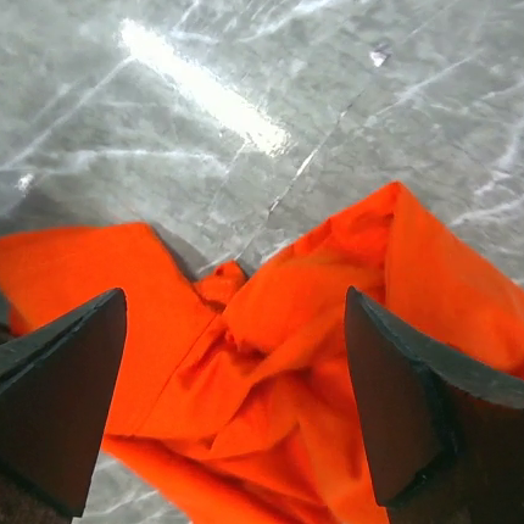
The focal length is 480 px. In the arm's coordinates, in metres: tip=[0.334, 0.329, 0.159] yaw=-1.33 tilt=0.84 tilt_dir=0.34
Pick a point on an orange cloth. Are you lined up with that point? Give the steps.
Orange cloth: pixel (233, 408)
Spot straight below the gripper: (263, 269)
Offset right in the image ≈ -0.014 m
Offset up in the image ≈ -0.071 m
Image right, in the arm's axes = (cos(yaw), sin(yaw)) = (cos(-1.33), sin(-1.33)) = (0.238, -0.971)
Image up, in the arm's axes = (-sin(yaw), cos(yaw)) = (0.971, 0.238)
Move = offset right × image right + offset up × image up = -0.014 × (0.238, -0.971) + (-0.071) × (0.971, 0.238) = (-0.072, -0.003) m
Target = tip + move = (0.334, 0.329) + (-0.072, -0.003) = (0.262, 0.326) m
Distance to move = √((-0.072)² + (-0.003)²) = 0.072 m
Lined up (within 0.02 m)? 0.072 ≥ 0.02, so no
